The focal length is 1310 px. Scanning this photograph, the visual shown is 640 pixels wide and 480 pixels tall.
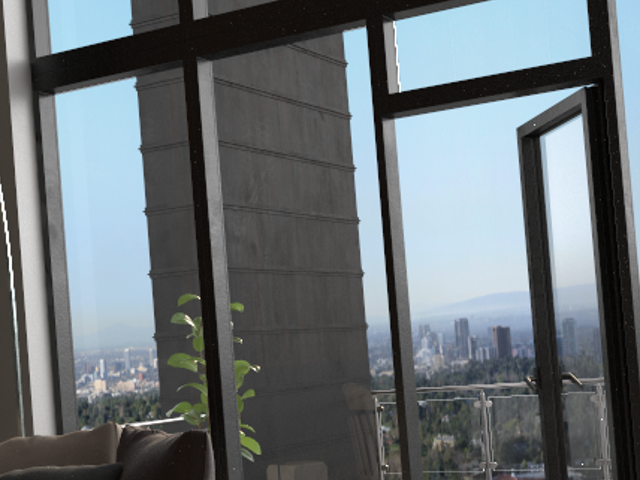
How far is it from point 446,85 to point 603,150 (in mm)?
633

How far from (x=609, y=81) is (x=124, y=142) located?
2.17 m

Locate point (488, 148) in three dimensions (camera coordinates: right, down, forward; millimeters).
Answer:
(2902, -1567, 23394)

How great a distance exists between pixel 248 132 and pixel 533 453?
4959 mm

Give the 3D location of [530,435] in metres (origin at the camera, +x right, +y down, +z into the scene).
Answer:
(1.53, 1.45, 9.73)

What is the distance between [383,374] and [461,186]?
1847 centimetres

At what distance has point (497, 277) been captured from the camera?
23.2 meters

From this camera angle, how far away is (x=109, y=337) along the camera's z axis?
586 cm

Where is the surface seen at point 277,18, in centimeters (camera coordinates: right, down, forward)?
(-18, -90, 543)

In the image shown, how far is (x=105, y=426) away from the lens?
4.15 metres

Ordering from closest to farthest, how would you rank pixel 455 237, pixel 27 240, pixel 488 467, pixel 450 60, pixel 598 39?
pixel 598 39, pixel 450 60, pixel 27 240, pixel 488 467, pixel 455 237

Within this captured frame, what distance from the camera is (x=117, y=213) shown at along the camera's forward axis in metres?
5.87

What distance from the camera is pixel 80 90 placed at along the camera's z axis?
19.7ft

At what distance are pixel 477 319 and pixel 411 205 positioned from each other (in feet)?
7.72

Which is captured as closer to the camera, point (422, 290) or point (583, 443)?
point (583, 443)

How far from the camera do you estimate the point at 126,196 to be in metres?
5.85

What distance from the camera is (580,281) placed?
5.21m

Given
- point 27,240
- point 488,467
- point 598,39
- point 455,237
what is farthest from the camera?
point 455,237

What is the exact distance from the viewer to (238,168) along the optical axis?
221 inches

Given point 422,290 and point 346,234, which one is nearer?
point 346,234

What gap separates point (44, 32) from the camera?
606cm

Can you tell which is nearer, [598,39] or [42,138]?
[598,39]

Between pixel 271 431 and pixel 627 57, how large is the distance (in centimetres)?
204
